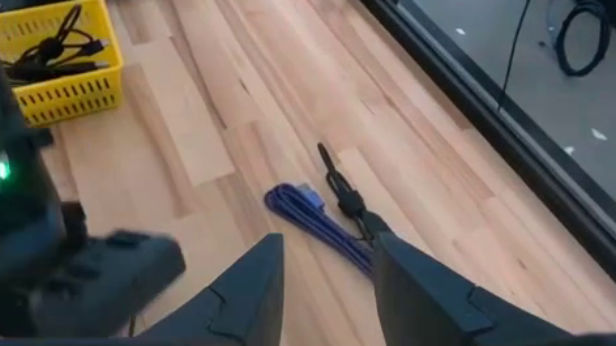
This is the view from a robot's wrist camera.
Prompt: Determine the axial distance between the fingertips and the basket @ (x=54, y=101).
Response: Looking down the gripper's axis, the fingertips are behind the basket by 28.5 cm.

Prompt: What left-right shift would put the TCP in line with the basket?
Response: The lateral offset of the basket from the gripper fingertips is 22.6 cm to the left.

